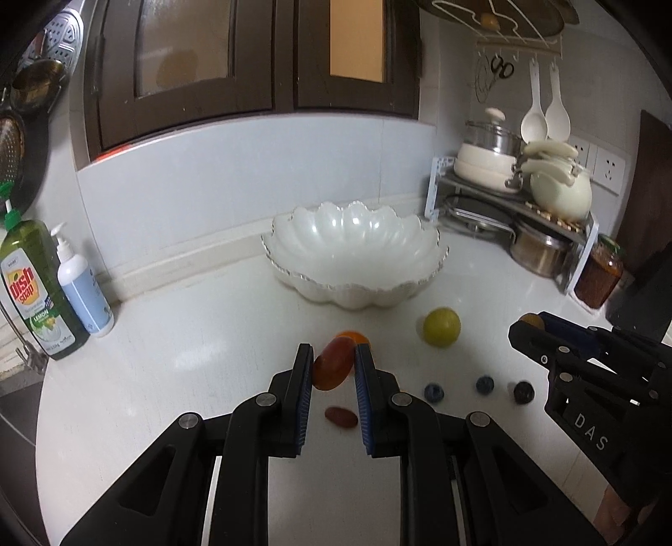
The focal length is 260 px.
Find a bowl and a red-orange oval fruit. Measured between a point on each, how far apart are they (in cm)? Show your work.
Bowl: at (355, 256), depth ≈ 45.7 cm
Red-orange oval fruit: at (332, 366), depth ≈ 10.8 cm
Offset across the image ≈ 9.4 cm
Depth offset = 45.7 − 10.8 = 34.9 cm
Distance = √(offset across the image² + depth offset²) = √(9.4² + 34.9²) = 36.1 cm
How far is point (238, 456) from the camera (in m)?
0.05
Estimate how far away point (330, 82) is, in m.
0.42
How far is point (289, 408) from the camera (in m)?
0.07
